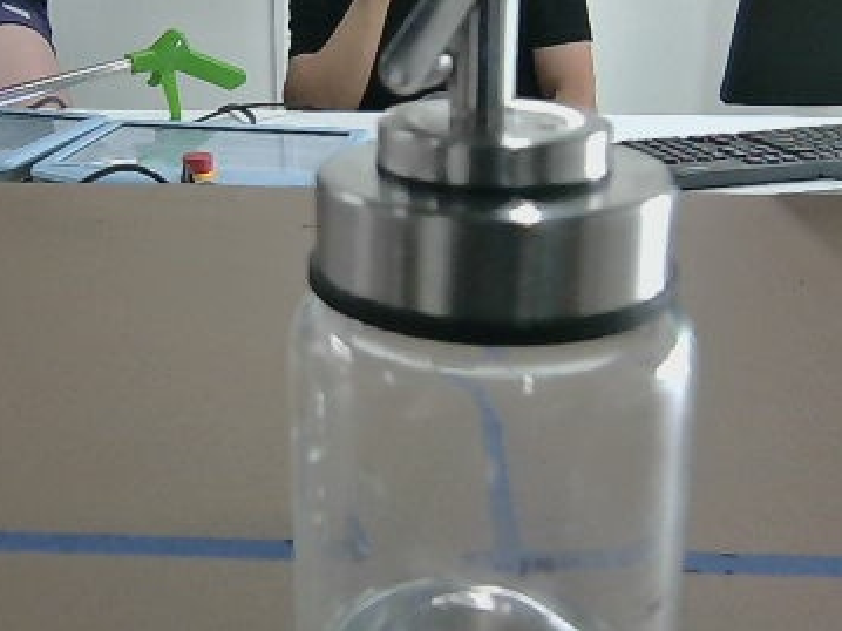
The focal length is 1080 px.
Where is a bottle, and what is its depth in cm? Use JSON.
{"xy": [491, 338], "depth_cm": 13.3}
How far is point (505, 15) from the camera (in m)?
0.14
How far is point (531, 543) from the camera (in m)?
0.14
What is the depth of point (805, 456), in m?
0.40
